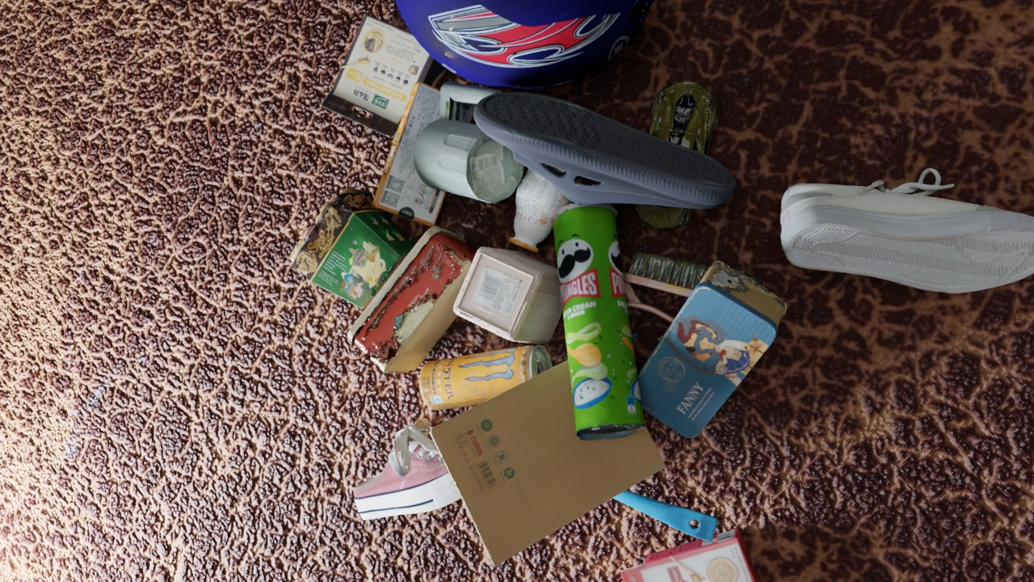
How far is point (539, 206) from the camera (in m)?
0.80
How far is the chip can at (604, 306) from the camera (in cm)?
75.8
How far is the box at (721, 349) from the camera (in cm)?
73.3
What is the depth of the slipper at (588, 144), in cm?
74.0
